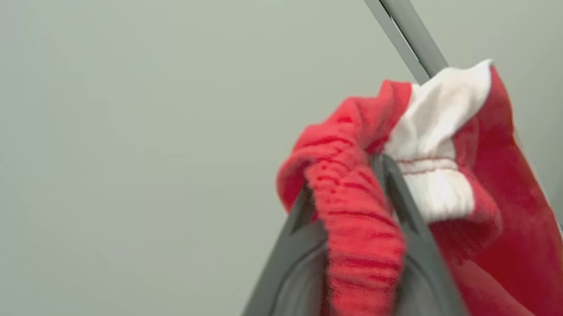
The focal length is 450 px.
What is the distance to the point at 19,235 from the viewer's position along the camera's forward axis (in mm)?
450

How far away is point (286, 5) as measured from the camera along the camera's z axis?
609 millimetres

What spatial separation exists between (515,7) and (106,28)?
2.548 feet

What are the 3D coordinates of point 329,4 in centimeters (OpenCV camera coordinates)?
(7.2, -22.8, 64.6)

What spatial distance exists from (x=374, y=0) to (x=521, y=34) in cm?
38.2

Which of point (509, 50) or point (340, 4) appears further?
point (509, 50)

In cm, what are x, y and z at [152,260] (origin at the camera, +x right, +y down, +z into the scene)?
(-13.9, 11.1, 50.8)

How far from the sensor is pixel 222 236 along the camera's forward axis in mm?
546

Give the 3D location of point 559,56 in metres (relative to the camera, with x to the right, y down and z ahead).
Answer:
(0.627, -0.229, 0.912)

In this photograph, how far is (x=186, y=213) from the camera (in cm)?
52.7

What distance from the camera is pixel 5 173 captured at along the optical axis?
0.447 meters

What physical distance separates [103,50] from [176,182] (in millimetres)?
162

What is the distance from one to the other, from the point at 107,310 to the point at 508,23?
84.7cm

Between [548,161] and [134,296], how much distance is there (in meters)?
0.822

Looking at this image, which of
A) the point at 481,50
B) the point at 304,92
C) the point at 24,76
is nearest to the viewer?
the point at 24,76

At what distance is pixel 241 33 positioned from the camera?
574mm

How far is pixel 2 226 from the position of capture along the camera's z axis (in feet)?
1.456

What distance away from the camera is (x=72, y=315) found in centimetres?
46.8

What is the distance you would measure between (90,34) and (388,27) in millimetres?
441

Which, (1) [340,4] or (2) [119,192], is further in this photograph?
(1) [340,4]

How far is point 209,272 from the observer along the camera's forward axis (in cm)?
53.6

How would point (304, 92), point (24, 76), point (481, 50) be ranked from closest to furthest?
point (24, 76)
point (304, 92)
point (481, 50)

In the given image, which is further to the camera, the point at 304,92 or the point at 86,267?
the point at 304,92
